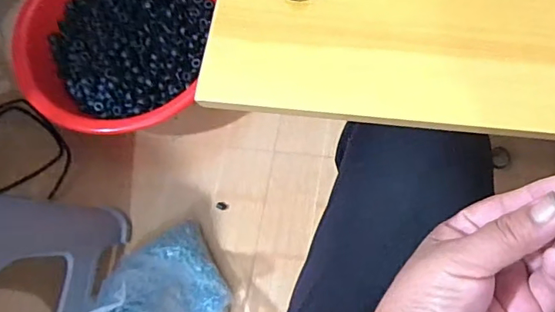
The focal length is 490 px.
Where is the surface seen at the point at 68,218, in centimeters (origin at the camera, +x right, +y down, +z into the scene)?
(-27.0, 8.2, 76.0)

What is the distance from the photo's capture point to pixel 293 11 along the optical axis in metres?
0.329

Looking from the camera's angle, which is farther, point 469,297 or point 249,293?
point 249,293

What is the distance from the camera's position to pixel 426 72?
0.300 meters

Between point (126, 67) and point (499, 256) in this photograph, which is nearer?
point (499, 256)

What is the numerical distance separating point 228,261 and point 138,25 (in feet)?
1.272

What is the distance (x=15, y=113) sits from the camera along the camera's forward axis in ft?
3.222

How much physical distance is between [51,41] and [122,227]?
315 mm

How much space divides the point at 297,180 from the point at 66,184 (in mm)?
368

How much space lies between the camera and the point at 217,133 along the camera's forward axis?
85.0cm

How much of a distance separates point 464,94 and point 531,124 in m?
0.045

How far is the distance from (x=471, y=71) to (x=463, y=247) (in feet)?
0.425

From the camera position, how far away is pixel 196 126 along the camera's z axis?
89.5cm

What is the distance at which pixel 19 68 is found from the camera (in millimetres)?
846

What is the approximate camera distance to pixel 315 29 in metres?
0.326

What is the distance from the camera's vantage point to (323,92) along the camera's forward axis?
0.313 meters

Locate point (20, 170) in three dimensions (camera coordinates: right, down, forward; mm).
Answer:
(-419, 19, 970)

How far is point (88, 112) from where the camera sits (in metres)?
0.830

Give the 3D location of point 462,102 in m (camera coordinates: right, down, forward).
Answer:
(0.117, -0.034, 0.287)

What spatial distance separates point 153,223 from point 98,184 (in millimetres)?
111
